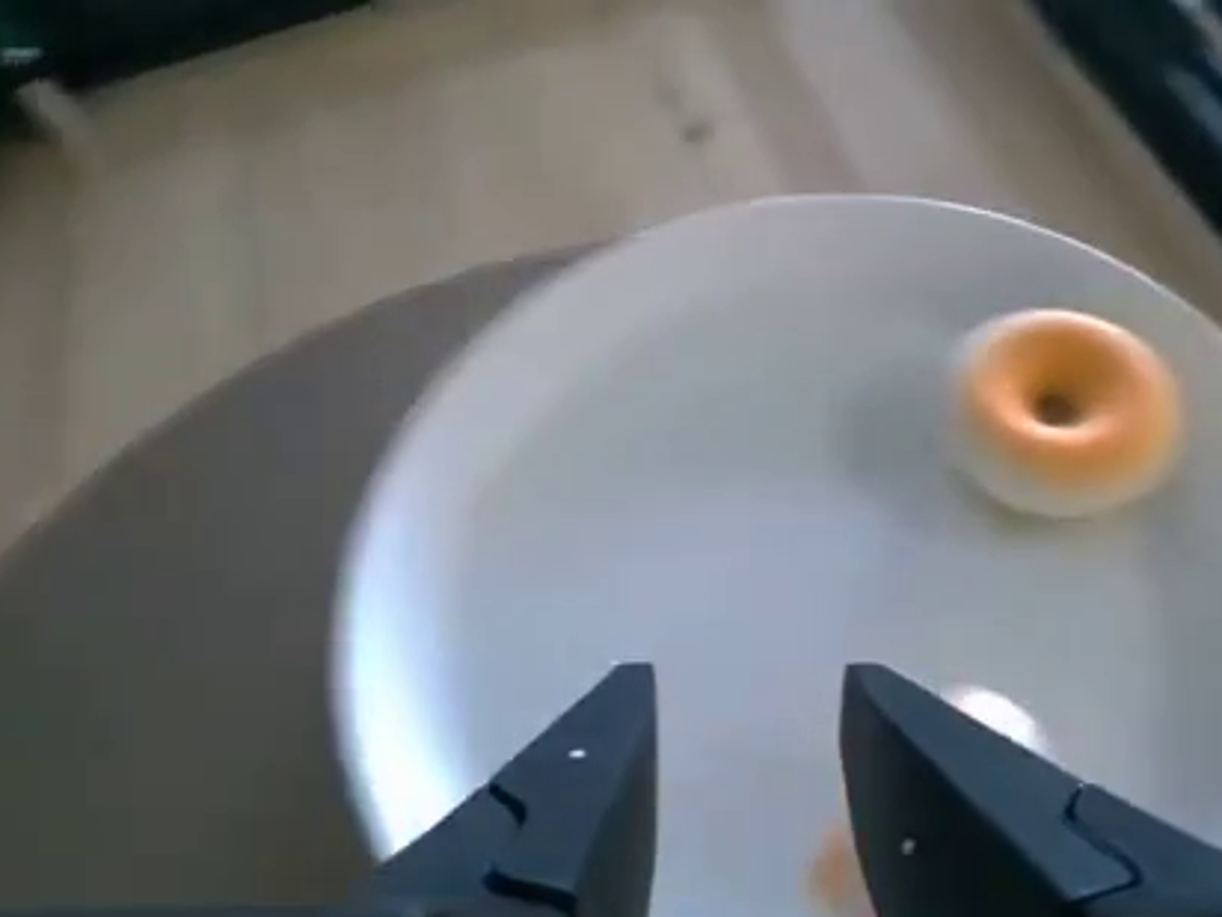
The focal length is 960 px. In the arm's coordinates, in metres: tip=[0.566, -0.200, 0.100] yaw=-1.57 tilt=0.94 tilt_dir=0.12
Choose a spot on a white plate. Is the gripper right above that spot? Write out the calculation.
White plate: pixel (686, 473)
Going straight down, the gripper lands at: (798, 880)
Offset right in the image ≈ -0.020 m
Offset up in the image ≈ 0.092 m
Image right, in the arm's axes = (cos(yaw), sin(yaw)) = (cos(-1.57), sin(-1.57)) = (0.001, -1.000)
Image up, in the arm's axes = (-sin(yaw), cos(yaw)) = (1.000, 0.001)
Move = offset right × image right + offset up × image up = -0.020 × (0.001, -1.000) + 0.092 × (1.000, 0.001) = (0.092, 0.020) m
Goal = tip + move = (0.566, -0.200) + (0.092, 0.020) = (0.658, -0.180) m
Distance to move = √(0.092² + 0.020²) = 0.094 m
Lined up (within 0.02 m)? 0.094 ≥ 0.02, so no
